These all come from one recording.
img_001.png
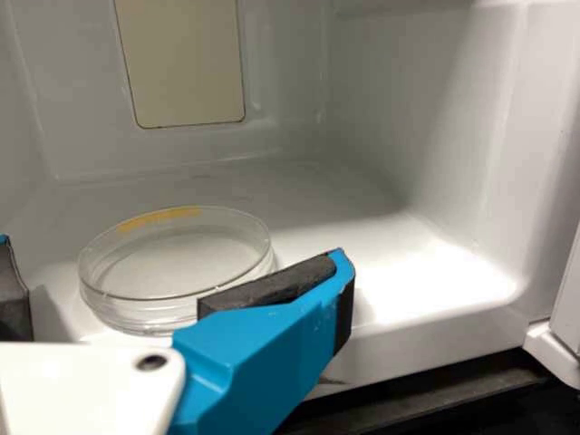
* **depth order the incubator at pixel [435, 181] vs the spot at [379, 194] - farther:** spot at [379, 194]
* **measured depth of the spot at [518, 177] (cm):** 19.5
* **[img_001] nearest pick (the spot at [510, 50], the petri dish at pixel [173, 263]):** spot at [510, 50]
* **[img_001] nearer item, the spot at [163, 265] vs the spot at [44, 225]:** spot at [163, 265]
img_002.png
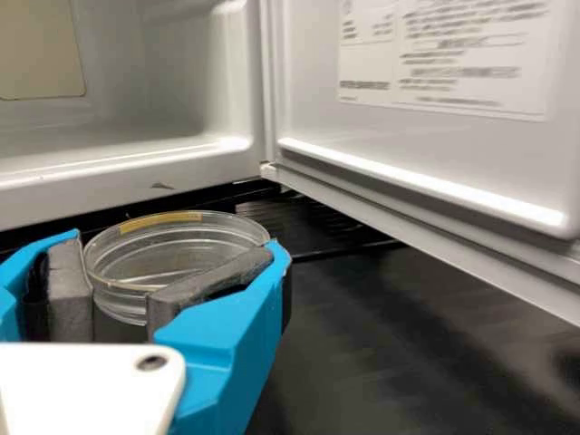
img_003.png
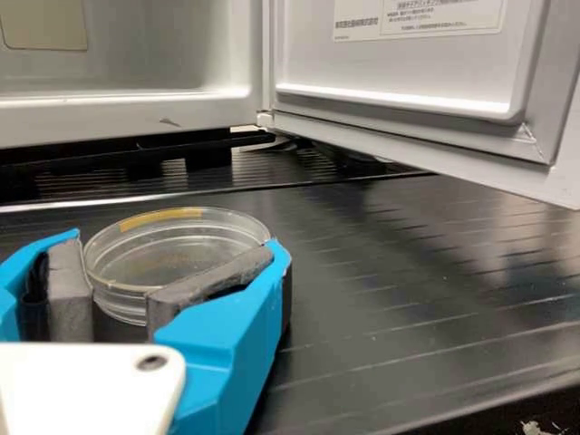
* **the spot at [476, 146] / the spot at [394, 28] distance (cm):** 10.5
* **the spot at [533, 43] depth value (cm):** 20.4
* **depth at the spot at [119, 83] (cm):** 65.0
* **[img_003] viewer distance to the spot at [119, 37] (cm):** 63.1
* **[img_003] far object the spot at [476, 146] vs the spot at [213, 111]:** spot at [213, 111]
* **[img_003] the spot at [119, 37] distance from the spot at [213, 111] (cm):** 29.9
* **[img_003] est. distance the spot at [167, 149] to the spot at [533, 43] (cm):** 32.0
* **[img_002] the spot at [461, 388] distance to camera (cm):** 20.2
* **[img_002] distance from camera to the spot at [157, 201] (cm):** 38.5
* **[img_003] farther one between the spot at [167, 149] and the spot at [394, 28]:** spot at [167, 149]
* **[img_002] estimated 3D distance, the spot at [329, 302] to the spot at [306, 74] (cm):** 18.2
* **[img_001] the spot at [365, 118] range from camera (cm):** 35.6
